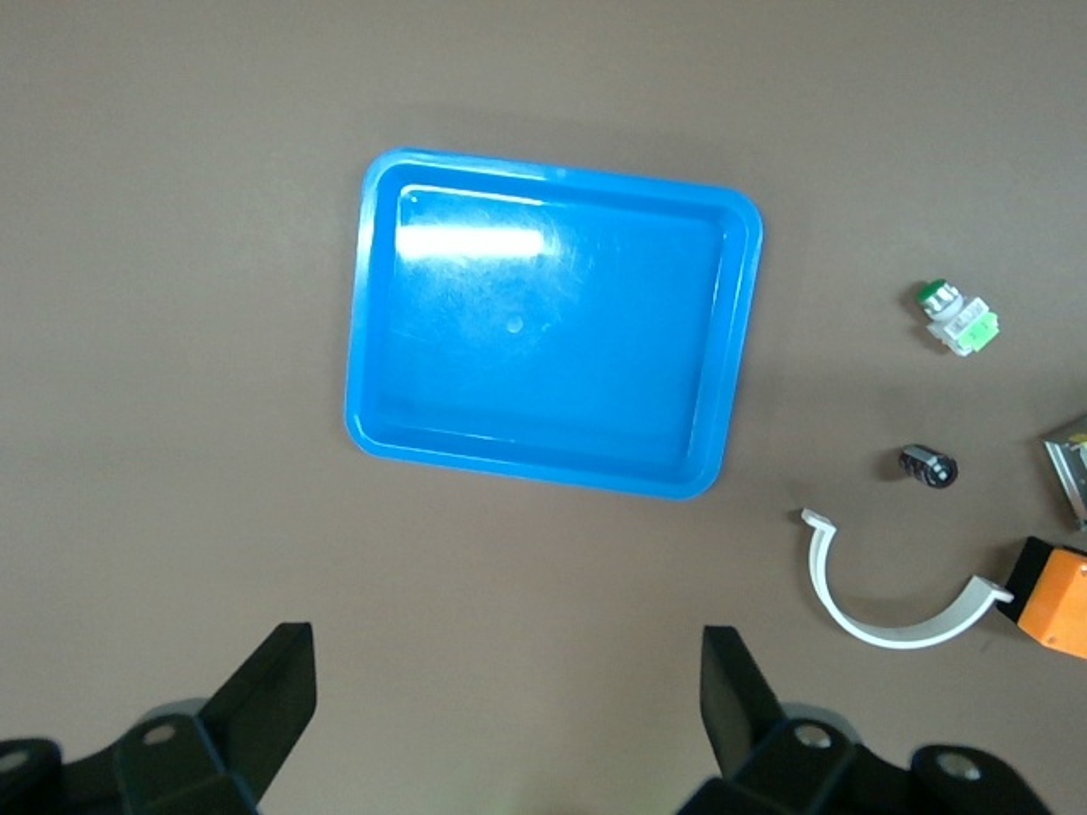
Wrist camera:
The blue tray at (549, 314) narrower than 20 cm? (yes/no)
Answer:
No.
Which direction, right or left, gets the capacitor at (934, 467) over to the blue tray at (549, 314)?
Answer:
Left.
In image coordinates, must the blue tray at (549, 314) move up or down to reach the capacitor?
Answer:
Down.
